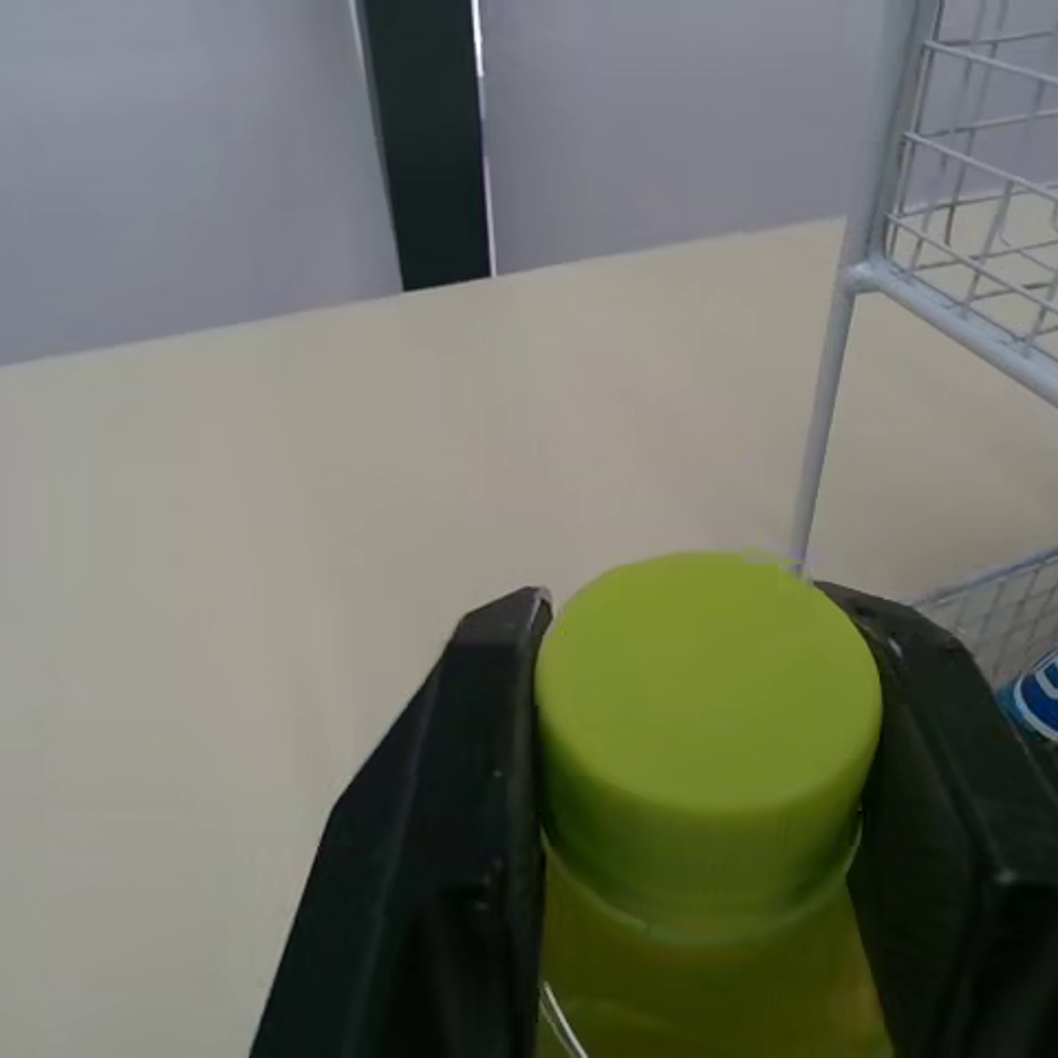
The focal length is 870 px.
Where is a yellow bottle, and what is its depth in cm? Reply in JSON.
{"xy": [713, 693], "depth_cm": 7.3}
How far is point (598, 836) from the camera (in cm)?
7.0
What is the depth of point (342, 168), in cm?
57.2
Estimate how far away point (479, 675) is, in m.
0.075
